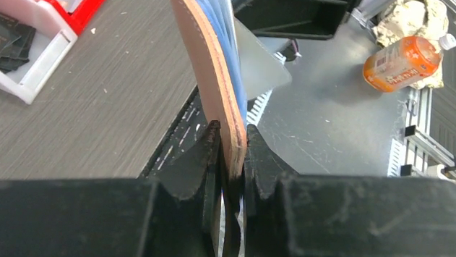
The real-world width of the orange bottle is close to 10 centimeters.
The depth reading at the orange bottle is 68 centimeters.
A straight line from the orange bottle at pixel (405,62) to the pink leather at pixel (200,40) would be 68 centimeters long.
